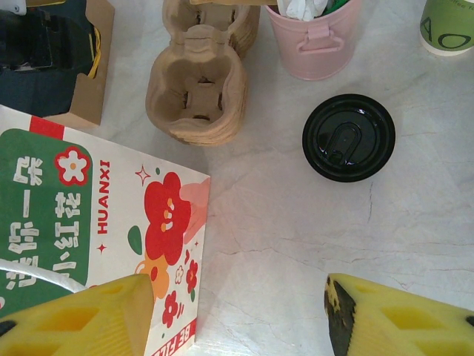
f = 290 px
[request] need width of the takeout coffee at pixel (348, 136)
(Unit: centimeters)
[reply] Roughly 9.0 centimeters.
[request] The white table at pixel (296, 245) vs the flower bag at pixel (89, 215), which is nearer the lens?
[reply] Going with the flower bag.
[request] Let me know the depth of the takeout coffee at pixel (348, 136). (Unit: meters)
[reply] About 0.313 meters from the camera.
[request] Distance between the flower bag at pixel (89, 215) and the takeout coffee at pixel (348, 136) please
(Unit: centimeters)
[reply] approx 26.0 centimeters
